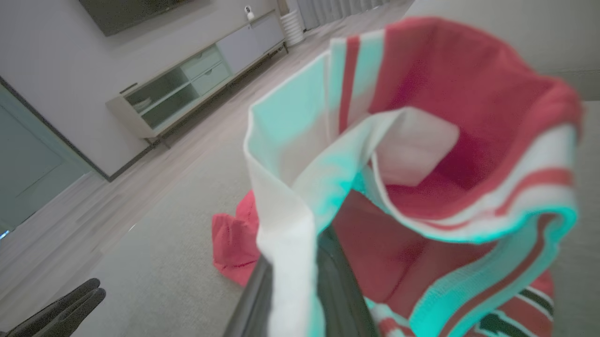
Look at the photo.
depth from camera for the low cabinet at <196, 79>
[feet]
6.7 ft
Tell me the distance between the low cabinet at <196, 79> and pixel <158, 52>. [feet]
1.3 ft
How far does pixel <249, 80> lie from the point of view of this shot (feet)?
8.6 ft
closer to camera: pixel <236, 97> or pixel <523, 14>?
pixel <523, 14>
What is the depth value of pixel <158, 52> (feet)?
6.6 ft
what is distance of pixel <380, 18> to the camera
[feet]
8.0 ft
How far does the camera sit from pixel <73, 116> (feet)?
5.4 ft
